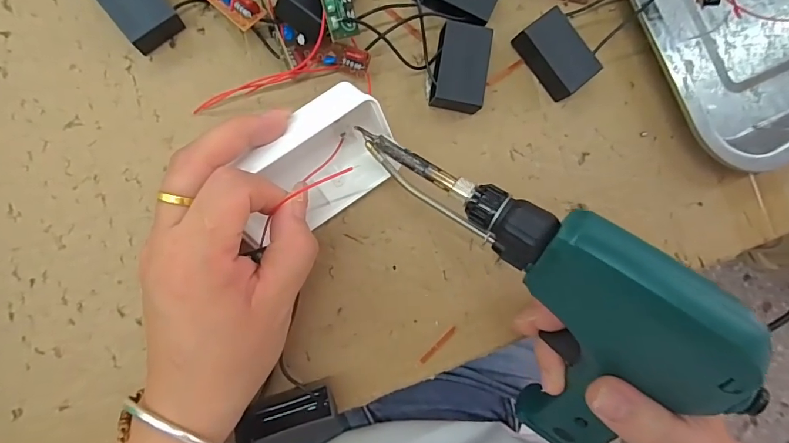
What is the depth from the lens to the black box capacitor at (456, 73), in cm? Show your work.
Edges: (467, 23), (453, 111)
True size across the line of sight ≈ 5.3 cm
Apparent size = √((467 − 453)² + (111 − 23)²) = 89 px
Focal length ≈ 440 px
Distance = focal length × true size ÷ apparent size = 440 × 5.3 ÷ 89 = 26.2 cm
